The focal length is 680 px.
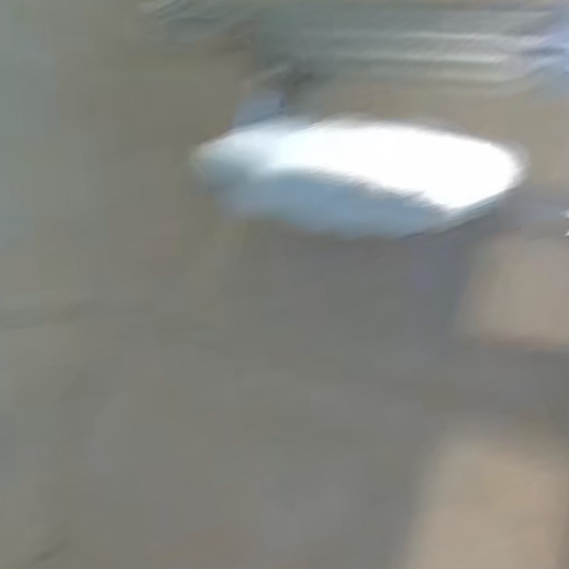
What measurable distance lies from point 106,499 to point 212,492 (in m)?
0.163

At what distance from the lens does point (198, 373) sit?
1095 millimetres

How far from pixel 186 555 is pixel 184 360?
303 millimetres

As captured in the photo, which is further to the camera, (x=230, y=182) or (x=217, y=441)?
(x=217, y=441)

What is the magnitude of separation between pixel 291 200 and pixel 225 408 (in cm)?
66.5

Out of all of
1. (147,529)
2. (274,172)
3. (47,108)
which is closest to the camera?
(274,172)

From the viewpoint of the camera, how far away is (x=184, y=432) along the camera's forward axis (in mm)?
1080

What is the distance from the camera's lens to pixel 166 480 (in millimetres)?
1052

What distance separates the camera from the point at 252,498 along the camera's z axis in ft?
3.467

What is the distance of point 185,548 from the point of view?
1.041 meters

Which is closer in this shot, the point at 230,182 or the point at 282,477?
the point at 230,182

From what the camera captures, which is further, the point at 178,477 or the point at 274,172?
the point at 178,477

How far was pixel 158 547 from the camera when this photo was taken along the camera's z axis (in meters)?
1.031

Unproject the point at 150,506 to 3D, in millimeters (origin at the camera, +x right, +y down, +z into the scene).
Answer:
(-208, 345, 1042)

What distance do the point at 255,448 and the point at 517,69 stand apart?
686 mm

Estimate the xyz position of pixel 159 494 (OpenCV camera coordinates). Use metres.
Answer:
(-0.198, 0.331, 1.056)

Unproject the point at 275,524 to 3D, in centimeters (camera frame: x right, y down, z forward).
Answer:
(-1.4, 37.4, 104.6)

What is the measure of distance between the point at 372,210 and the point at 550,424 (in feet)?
1.603

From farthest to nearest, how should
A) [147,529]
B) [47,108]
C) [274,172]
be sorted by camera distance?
1. [147,529]
2. [47,108]
3. [274,172]

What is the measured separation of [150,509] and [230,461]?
0.141m

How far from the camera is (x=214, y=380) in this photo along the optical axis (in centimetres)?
111.1

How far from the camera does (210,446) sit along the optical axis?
107.5 cm

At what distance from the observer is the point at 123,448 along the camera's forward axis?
106.0 centimetres
